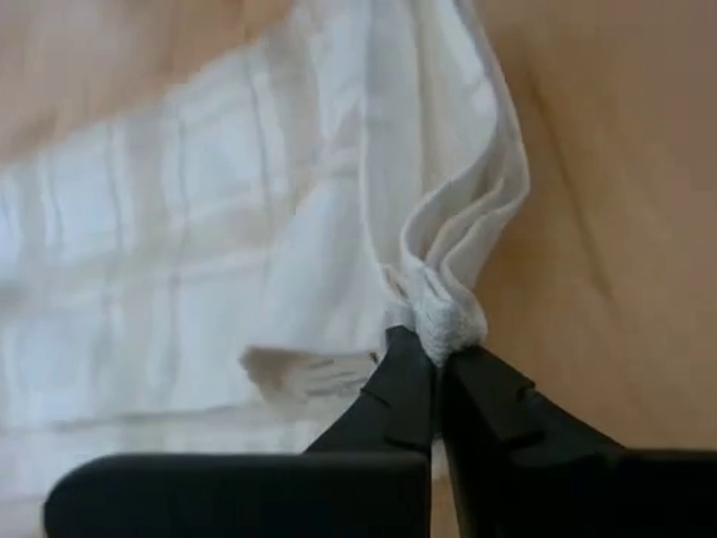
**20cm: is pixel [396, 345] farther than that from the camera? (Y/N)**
N

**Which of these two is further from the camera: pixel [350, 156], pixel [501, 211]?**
pixel [350, 156]

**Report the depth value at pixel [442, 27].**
roughly 15.5cm

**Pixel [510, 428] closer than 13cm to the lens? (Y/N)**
Y

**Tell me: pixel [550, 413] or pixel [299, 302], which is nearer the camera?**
pixel [550, 413]

